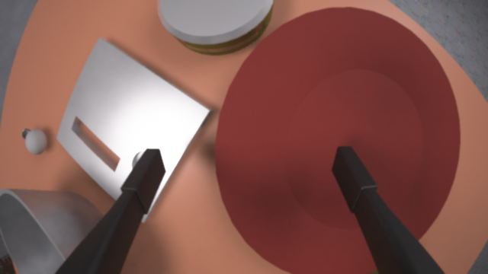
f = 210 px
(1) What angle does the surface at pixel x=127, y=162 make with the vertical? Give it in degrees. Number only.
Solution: 88
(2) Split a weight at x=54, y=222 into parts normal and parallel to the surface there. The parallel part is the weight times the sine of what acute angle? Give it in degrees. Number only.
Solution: 75
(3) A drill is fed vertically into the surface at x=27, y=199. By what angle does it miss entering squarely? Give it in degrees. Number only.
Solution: 77
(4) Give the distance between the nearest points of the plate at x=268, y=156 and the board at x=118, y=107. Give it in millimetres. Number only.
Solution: 9
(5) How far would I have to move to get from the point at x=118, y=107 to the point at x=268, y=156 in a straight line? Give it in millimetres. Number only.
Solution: 127
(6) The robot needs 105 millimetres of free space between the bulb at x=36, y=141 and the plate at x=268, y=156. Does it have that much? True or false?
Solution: true
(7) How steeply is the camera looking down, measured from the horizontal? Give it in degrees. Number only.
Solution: 84
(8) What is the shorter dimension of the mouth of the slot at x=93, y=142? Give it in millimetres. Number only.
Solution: 16
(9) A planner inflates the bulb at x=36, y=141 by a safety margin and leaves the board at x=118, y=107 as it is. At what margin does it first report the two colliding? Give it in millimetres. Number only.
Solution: 28
